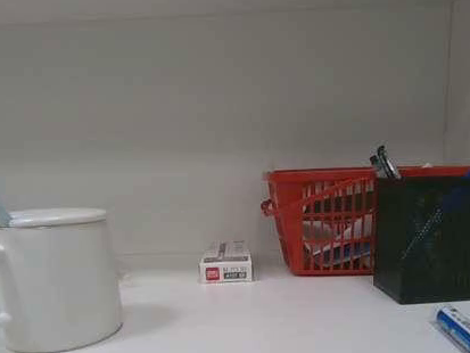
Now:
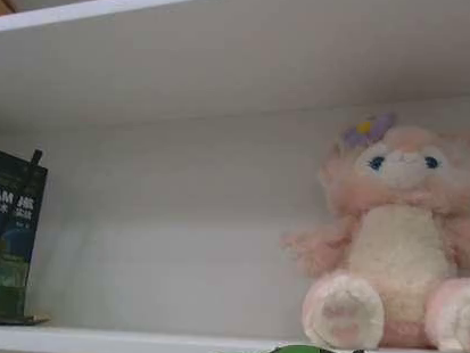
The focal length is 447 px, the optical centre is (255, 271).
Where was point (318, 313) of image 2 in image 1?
out of view
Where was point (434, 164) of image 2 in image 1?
out of view
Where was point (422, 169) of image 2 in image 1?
out of view
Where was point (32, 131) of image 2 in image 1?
out of view
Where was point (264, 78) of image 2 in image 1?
out of view
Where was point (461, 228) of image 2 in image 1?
out of view
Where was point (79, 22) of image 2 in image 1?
out of view
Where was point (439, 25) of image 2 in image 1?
out of view
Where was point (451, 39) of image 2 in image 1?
out of view
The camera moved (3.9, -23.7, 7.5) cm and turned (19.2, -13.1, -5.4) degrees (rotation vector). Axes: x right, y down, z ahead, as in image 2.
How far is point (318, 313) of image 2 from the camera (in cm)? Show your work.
Match in image 1: out of view, so can't triangulate
Depth ≈ 37.6 cm
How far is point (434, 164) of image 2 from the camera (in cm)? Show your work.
Match in image 1: out of view, so can't triangulate
Depth ≈ 47.4 cm
